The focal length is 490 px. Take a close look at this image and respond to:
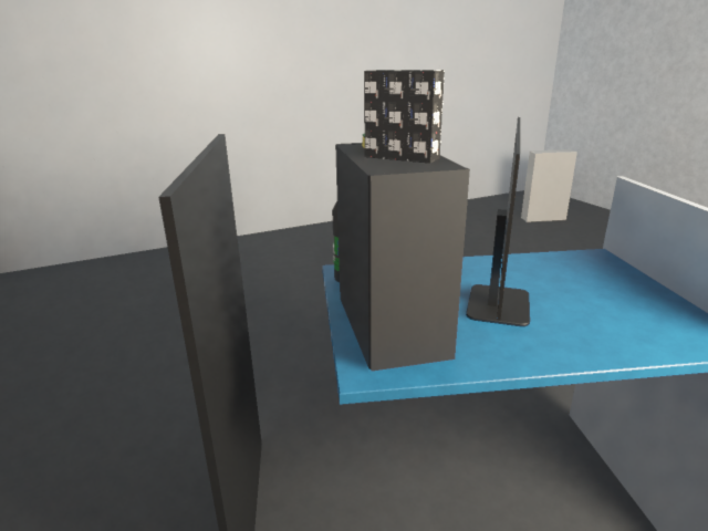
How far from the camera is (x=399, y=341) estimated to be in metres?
1.116

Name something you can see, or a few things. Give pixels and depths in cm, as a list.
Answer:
- box (403, 114): 103.8 cm
- monitor (512, 295): 144.7 cm

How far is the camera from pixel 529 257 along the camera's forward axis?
174.1cm

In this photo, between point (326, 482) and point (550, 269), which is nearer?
point (550, 269)

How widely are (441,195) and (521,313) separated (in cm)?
53.0

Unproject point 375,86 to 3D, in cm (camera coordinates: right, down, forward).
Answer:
(4.6, -38.4, 104.7)

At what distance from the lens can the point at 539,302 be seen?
1.427m

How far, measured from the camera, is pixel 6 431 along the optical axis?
6.856ft

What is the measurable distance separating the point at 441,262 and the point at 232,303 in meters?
0.694

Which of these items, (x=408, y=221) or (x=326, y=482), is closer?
(x=408, y=221)

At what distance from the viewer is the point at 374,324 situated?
1.084 meters

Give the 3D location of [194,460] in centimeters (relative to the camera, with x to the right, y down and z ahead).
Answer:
(-63.1, 77.1, 192.4)

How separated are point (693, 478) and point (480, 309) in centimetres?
82.6

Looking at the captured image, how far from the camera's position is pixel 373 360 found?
1121 millimetres

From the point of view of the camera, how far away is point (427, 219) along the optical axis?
3.318 ft

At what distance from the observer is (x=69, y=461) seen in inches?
75.96

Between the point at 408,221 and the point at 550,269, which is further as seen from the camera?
the point at 550,269

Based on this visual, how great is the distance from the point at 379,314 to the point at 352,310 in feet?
0.696
